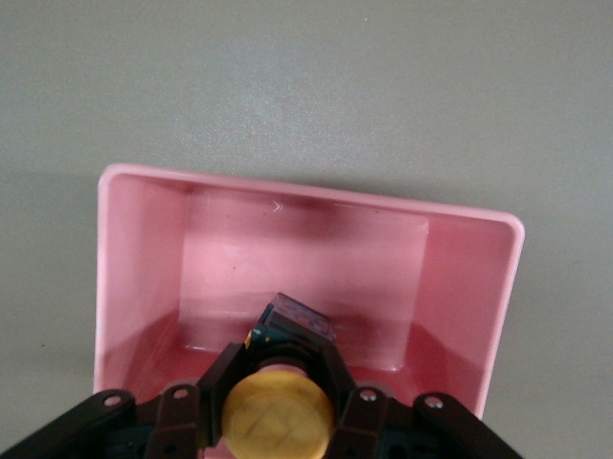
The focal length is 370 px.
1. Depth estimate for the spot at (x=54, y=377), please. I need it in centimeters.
about 20.8 cm
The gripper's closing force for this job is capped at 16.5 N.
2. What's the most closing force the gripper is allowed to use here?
16.5 N
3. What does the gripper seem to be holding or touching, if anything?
A small, dark, partly see-through block-like object
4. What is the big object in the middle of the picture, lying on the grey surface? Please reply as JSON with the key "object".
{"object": "pink rectangular bin"}
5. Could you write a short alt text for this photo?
A black robot gripper with a round yellow part reaches into a pink container on a plain grey surface.
